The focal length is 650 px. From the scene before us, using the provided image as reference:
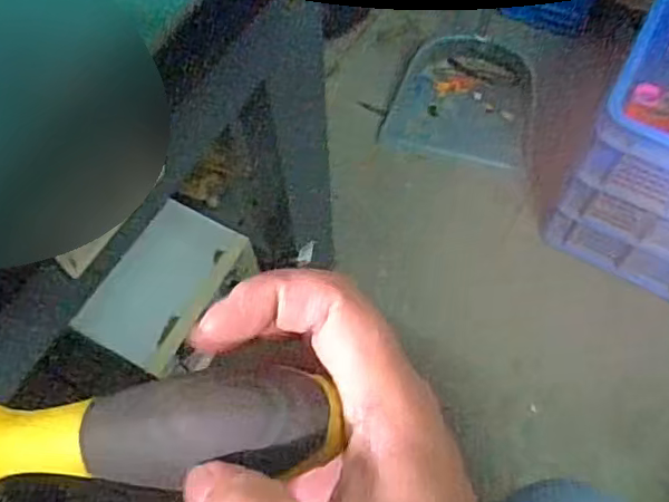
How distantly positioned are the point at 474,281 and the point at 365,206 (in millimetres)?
248

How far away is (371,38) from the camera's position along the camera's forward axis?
4.527 ft

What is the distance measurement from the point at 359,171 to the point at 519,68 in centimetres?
37.9

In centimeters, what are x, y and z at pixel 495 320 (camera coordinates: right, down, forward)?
(27.6, 11.9, 111.8)

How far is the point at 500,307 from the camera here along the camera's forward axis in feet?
3.660

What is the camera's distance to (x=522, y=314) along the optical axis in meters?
1.100

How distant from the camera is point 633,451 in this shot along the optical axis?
3.350 feet

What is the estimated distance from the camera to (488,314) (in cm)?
112.3

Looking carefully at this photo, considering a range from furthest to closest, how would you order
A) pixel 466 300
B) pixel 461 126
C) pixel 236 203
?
pixel 461 126 → pixel 466 300 → pixel 236 203

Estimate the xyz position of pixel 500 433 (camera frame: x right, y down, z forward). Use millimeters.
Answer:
(278, 306, 1096)

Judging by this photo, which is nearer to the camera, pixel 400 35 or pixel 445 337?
pixel 445 337

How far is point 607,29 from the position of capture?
47.41 inches

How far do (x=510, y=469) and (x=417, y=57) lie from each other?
80.4 cm

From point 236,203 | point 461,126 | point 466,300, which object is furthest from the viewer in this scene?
point 461,126

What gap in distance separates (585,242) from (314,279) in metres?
1.061

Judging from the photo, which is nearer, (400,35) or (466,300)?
(466,300)

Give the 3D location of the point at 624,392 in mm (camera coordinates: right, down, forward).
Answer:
(462, 224, 1039)

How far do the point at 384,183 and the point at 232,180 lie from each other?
33.0 centimetres

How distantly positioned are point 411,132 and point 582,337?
1.629 feet

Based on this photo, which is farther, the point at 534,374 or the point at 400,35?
the point at 400,35

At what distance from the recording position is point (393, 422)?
0.557 feet

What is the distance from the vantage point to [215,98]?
986mm

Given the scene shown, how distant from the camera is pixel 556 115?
1257 millimetres
